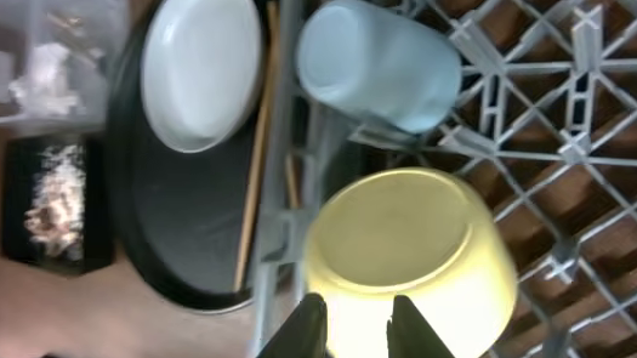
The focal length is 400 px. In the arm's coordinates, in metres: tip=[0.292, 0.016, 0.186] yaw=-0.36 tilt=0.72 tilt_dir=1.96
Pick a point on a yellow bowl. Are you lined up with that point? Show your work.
Yellow bowl: at (407, 260)
Where the gripper would land, going straight down: (465, 259)
Offset right in the image ≈ -0.027 m
Offset up in the image ≈ -0.002 m
Image right, in the arm's axes = (cos(yaw), sin(yaw)) = (cos(-0.36), sin(-0.36)) = (0.936, -0.352)
Image up, in the arm's axes = (-sin(yaw), cos(yaw)) = (0.352, 0.936)
Move = offset right * image right + offset up * image up = -0.027 * (0.936, -0.352) + (-0.002) * (0.352, 0.936) = (-0.026, 0.008) m
New position = tip + move = (0.292, 0.016) + (-0.026, 0.008) = (0.266, 0.024) m
Distance to move = sqrt((-0.026)^2 + 0.008^2) = 0.027 m
Lined up (within 0.02 m)? 0.027 >= 0.02, so no
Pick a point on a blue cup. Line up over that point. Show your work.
Blue cup: at (376, 63)
Where the gripper would land, going straight down: (465, 259)
Offset right in the image ≈ -0.044 m
Offset up in the image ≈ 0.098 m
Image right, in the arm's axes = (cos(yaw), sin(yaw)) = (cos(-0.36), sin(-0.36)) = (0.936, -0.352)
Image up, in the arm's axes = (-sin(yaw), cos(yaw)) = (0.352, 0.936)
Move = offset right * image right + offset up * image up = -0.044 * (0.936, -0.352) + 0.098 * (0.352, 0.936) = (-0.007, 0.107) m
New position = tip + move = (0.292, 0.016) + (-0.007, 0.107) = (0.285, 0.123) m
Distance to move = sqrt((-0.007)^2 + 0.107^2) = 0.107 m
Lined up before the move (within 0.02 m)? 0.107 >= 0.02, so no
